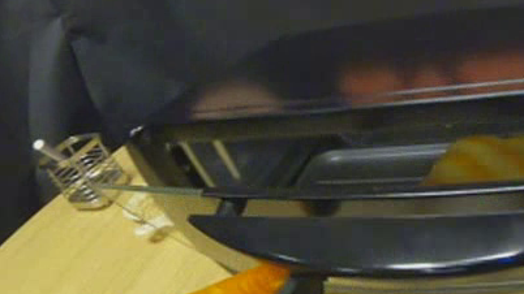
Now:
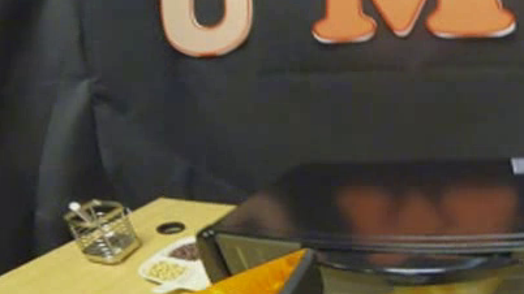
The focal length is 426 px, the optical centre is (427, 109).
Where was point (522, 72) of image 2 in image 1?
out of view
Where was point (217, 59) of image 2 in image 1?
out of view
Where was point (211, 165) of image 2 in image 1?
[202, 82]
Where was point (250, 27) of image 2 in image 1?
out of view
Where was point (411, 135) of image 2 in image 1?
[413, 14]
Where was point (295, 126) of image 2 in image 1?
[282, 22]
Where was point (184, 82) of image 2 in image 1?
out of view
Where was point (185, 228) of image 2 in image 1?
hidden
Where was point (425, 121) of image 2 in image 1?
out of view
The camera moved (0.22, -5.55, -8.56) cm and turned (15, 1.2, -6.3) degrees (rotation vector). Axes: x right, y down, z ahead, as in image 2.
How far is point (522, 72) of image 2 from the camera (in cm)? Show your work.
Match in image 1: out of view, so can't triangulate
Estimated depth ≈ 74.8 cm
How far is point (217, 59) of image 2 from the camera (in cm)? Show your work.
Match in image 1: out of view, so can't triangulate
Estimated depth ≈ 80.4 cm
